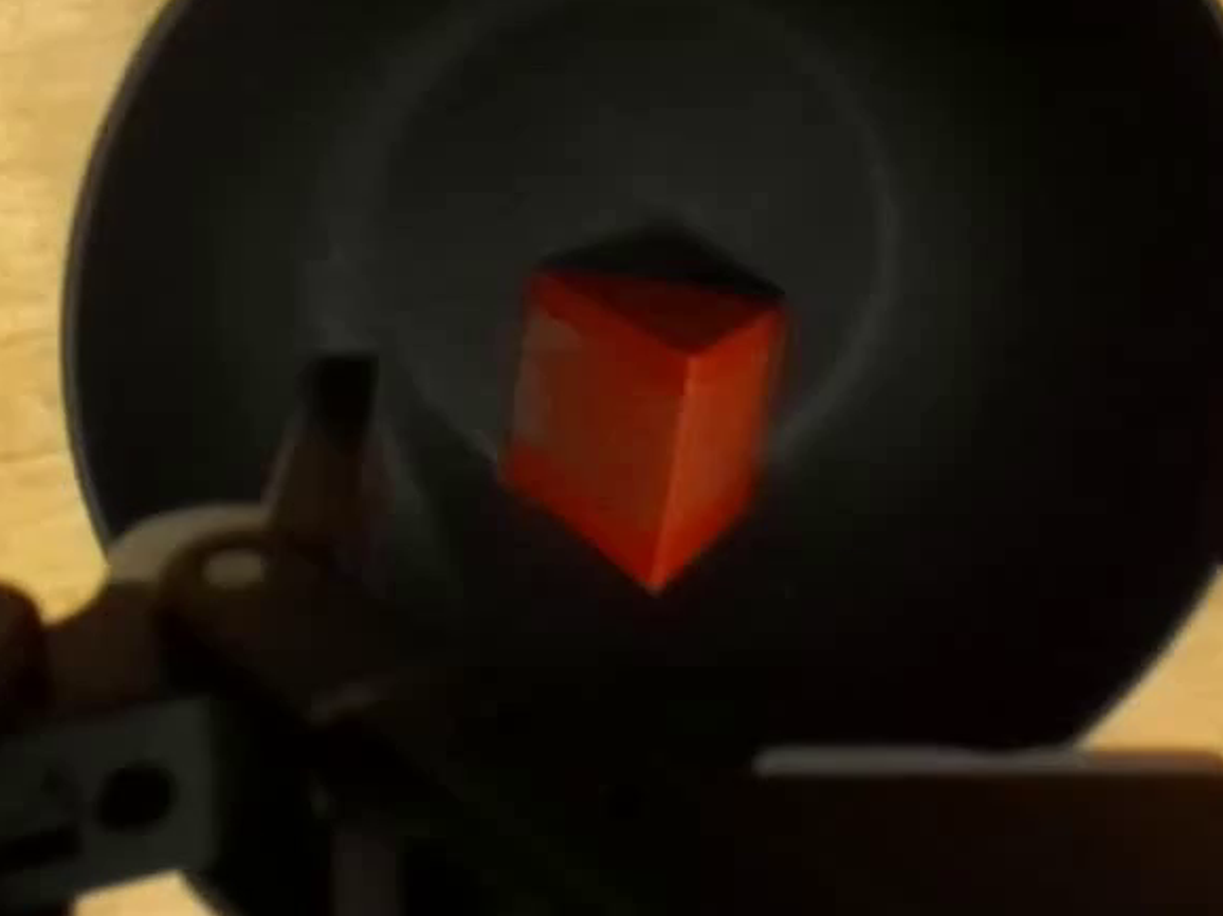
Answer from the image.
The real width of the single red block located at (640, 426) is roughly 4.4 cm.
